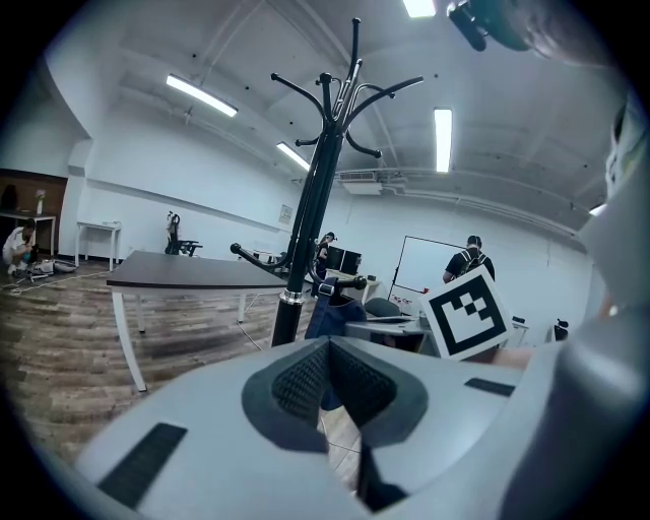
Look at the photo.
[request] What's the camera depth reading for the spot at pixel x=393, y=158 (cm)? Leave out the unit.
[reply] 270
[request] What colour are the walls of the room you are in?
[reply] White
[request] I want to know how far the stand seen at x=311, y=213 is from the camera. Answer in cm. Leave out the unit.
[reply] 28
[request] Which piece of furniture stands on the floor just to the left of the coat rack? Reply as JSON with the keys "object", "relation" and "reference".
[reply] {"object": "table", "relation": "left of", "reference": "coat rack"}
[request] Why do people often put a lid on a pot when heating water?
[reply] A lid keeps heat and steam in, so the water boils sooner.
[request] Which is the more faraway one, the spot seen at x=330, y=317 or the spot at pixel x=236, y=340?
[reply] spot at pixel x=236, y=340
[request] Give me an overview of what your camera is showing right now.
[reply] The view is a wide, curved look across a large indoor room with long ceiling lights and a wood-look floor. A tall rack with branching hooks rises in the middle, with tables around it and a black-and-white square marker to its right. A few people are in the background, and parts of a pale gripper fill the bottom of the view.
